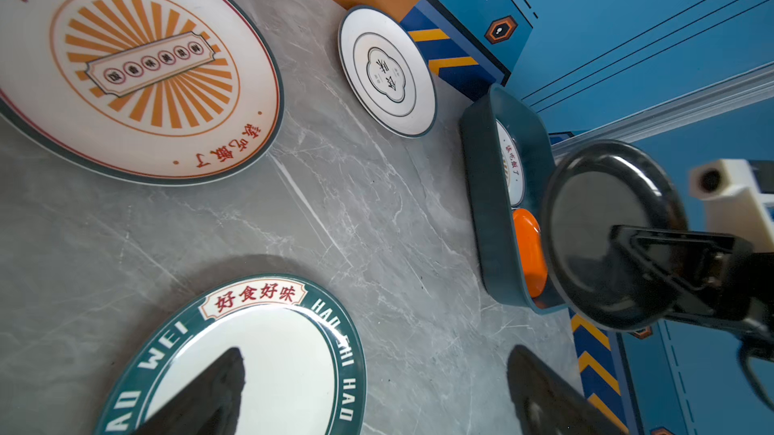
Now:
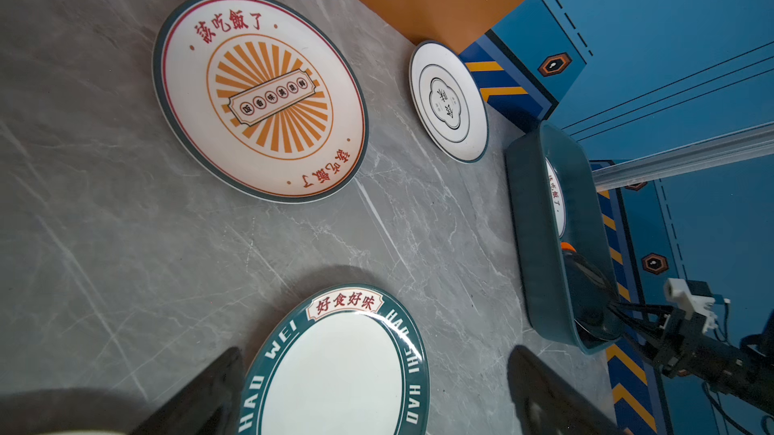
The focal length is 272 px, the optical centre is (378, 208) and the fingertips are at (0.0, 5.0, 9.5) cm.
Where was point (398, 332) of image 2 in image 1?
[326, 324]
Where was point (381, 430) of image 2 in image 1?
[310, 431]
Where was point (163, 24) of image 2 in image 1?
out of view
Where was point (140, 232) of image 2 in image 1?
out of view
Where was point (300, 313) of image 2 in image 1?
[192, 313]
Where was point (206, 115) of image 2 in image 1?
[50, 83]
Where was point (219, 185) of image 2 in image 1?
[74, 168]
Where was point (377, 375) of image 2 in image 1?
[303, 372]
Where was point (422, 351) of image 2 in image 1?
[357, 341]
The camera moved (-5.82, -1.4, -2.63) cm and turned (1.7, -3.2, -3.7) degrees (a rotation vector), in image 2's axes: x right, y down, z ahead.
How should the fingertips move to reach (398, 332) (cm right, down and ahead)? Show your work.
Match in image 1: (326, 324)
Lens distortion: small
With the camera's turn undone = (326, 324) rotated by (-1.7, 3.2, 3.7) degrees = (333, 329)
Parallax in x = 333 − 398 = -65 px
Pixels from centre = 333 − 378 = -45 px
Depth = (focal length × move right − pixels from centre × move ahead) / parallax = (272 × (-5.82) − (-45) × (-2.63)) / (-65) = (-1583.04 − 118.35) / (-65) = -1701.39 / (-65) = 26.2 cm
Right of the camera ≈ 1.9 cm
Down from the camera ≈ 11.3 cm
From the fingertips = (right, down, depth) − fingertips = (1.9, 11.3, 26.2) − (0.0, 5.0, 9.5) = (1.9, 6.3, 16.7) cm
Between the fingers? no
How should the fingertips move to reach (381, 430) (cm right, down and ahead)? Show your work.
Match in image 1: (310, 431)
Lens distortion: small
With the camera's turn undone = (310, 431) rotated by (-1.7, 3.2, 3.7) degrees = (310, 437)
Parallax in x = 310 − 381 = -71 px
Pixels from centre = 310 − 378 = -68 px
Depth = (focal length × move right − pixels from centre × move ahead) / parallax = (272 × (-5.82) − (-68) × (-2.63)) / (-71) = (-1583.04 − 178.84) / (-71) = -1761.88 / (-71) = 24.8 cm
Right of the camera ≈ 0.3 cm
Down from the camera ≈ 19.1 cm
From the fingertips = (right, down, depth) − fingertips = (0.3, 19.1, 24.8) − (0.0, 5.0, 9.5) = (0.3, 14.1, 15.3) cm
Between the fingers? no
